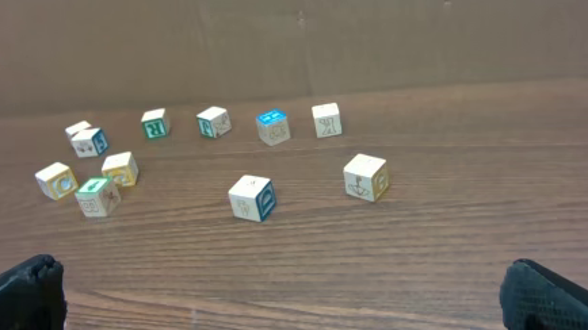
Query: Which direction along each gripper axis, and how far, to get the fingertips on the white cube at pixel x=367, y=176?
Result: right by 0.066 m / down by 0.139 m / forward by 0.267 m
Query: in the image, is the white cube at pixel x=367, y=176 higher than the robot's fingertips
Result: yes
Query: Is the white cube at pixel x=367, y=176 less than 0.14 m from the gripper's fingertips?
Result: no
